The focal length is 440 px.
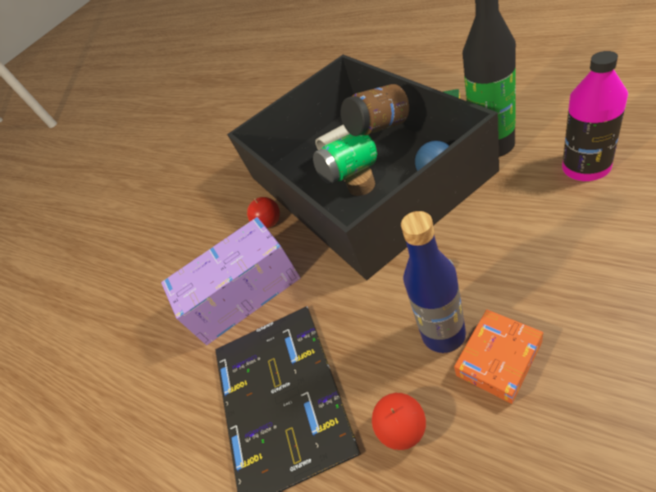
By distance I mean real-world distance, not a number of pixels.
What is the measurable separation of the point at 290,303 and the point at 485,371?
1.041 feet

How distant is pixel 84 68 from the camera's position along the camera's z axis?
176.7 cm

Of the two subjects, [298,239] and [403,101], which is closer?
[403,101]

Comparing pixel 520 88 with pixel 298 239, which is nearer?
pixel 298 239

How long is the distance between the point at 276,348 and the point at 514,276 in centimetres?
35.8

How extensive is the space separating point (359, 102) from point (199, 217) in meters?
0.423

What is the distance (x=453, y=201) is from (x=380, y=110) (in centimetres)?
19.1

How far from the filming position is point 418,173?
639mm

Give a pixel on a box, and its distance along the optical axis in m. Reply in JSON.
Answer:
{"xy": [230, 281], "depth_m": 0.665}

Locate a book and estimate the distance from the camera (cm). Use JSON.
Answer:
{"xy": [282, 406], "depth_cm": 60.1}

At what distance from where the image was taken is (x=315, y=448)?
552 millimetres

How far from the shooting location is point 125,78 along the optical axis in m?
1.564

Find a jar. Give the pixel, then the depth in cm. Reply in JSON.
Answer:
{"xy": [375, 110], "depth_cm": 72.4}

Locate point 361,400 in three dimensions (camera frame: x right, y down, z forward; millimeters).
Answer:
(44, 203, 582)

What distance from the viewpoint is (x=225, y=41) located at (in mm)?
1489

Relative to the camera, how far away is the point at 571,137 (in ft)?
2.136

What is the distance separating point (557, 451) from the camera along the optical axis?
48.0cm

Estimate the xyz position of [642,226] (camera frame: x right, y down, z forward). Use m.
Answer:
(0.434, -0.027, 0.612)

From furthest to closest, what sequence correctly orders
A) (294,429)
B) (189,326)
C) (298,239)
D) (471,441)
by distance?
(298,239) > (189,326) > (294,429) > (471,441)

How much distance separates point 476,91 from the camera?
0.690m

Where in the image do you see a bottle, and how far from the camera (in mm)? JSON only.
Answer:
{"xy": [432, 287], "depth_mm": 478}
